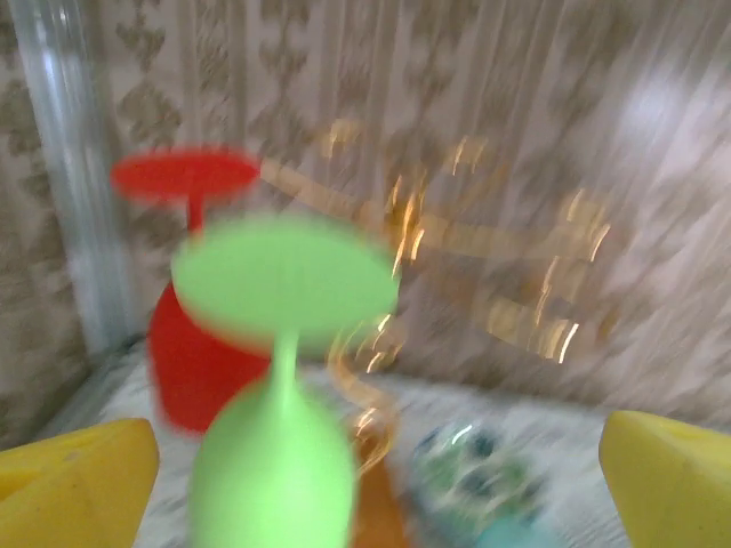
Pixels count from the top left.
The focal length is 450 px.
Point (684, 324) is at a depth of 538mm.
The estimated depth of point (649, 184) from the camera is 458mm.
As for point (294, 449) and point (109, 240), the farther away is point (109, 240).
Straight-line distance, point (649, 184) to point (684, 324): 198mm.
The z-distance from the camera to point (64, 496) is 69mm.
Weighing point (179, 24) against point (31, 365) for camera distance, the nearer is point (179, 24).
In the real scene, point (179, 24) and point (31, 365) are separated by 401mm, point to point.
